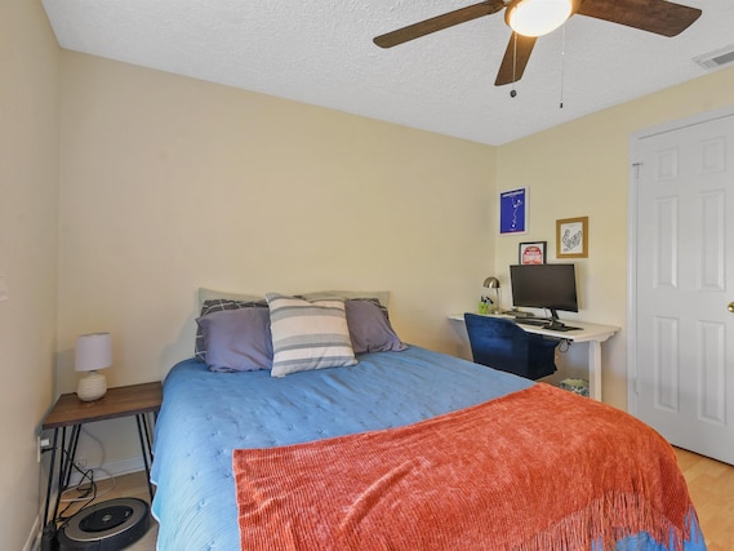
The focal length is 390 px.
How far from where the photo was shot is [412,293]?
11.0 feet

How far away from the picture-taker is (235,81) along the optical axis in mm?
2537

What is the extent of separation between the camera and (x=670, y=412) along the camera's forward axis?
2.56m

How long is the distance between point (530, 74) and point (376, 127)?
1.23 m

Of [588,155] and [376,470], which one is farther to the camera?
[588,155]

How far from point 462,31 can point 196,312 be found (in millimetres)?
2221

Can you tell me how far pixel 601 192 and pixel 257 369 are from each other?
9.17ft

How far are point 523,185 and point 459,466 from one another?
10.2 ft

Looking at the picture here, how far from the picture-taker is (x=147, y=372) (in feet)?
7.72

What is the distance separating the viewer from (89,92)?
2.22 metres

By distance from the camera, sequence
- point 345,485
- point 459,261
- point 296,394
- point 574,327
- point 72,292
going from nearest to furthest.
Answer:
point 345,485 < point 296,394 < point 72,292 < point 574,327 < point 459,261

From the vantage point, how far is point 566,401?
150cm

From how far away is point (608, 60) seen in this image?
7.24ft

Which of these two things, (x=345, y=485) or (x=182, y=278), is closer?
(x=345, y=485)

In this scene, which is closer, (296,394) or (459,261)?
(296,394)

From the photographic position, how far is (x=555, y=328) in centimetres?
275

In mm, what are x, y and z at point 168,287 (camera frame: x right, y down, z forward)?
(-1219, 72, 2410)

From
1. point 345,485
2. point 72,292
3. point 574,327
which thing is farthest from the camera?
point 574,327

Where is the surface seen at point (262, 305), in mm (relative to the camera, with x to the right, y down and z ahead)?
(-670, 192, 2505)

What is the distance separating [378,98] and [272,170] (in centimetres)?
91

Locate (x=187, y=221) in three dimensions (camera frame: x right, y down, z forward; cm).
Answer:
(-112, -34, 246)

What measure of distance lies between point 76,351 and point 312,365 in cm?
117

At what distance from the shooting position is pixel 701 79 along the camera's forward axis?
2.40 metres
